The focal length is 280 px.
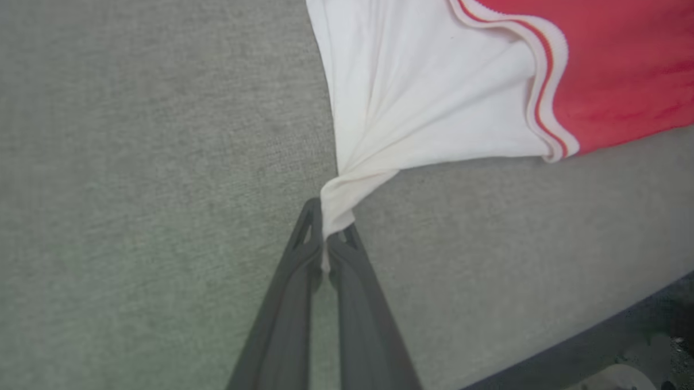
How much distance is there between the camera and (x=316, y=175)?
0.12 metres

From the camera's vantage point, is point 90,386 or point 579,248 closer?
point 90,386

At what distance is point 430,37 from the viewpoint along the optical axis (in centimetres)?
13.2

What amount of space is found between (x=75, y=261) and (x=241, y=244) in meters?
0.07

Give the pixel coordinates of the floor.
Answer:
(632, 344)

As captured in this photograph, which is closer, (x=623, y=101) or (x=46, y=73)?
(x=46, y=73)

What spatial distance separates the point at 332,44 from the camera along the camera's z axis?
125mm

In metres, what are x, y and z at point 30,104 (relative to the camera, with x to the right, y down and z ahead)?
(-0.141, -0.040, 0.112)

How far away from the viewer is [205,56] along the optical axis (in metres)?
0.12

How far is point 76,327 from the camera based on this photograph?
0.10 meters

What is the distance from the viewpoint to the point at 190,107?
11.6 cm

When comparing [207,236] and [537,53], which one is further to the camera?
[537,53]

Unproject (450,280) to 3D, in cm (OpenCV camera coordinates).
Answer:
(4.2, 3.5, 11.7)

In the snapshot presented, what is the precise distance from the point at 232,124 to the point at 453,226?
102 mm

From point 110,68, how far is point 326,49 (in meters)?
0.10

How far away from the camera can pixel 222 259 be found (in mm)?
107

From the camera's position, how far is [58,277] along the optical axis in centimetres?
10.1

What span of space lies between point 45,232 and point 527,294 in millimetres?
199
